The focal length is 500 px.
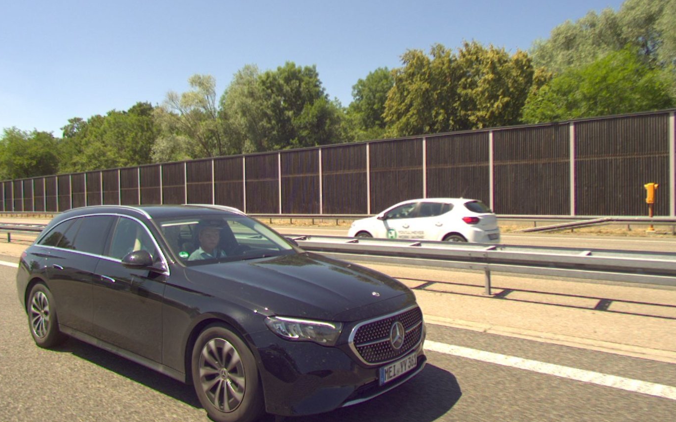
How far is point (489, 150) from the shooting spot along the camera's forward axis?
91.8 feet

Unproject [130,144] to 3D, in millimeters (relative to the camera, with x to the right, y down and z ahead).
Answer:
(-28439, -8839, 65566)

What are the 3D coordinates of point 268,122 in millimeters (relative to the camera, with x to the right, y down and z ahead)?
(-7748, -9531, 54055)

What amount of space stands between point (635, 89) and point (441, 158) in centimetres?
980

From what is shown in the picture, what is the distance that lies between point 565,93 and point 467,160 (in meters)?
5.95

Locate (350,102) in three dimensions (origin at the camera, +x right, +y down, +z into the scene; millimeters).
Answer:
(1864, -16555, 77987)

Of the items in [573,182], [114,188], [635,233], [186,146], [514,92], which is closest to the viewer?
[635,233]

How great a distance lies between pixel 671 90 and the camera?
26576 millimetres

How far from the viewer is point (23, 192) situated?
2685 inches

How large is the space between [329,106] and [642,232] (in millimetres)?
45199

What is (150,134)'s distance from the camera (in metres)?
66.6

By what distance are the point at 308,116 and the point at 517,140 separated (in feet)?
94.8

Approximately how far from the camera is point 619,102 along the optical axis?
84.6ft

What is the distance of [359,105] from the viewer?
6468cm

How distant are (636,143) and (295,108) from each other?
37824 millimetres

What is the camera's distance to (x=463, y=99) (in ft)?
105

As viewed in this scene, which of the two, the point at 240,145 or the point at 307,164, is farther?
the point at 240,145

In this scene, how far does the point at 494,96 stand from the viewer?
97.6ft

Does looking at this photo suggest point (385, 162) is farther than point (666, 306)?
Yes

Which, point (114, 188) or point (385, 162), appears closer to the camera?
point (385, 162)

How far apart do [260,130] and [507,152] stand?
107 ft

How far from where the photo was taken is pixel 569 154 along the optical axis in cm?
2562

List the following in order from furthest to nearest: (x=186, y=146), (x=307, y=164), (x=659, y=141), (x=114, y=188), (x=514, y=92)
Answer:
(x=186, y=146) > (x=114, y=188) > (x=307, y=164) > (x=514, y=92) > (x=659, y=141)
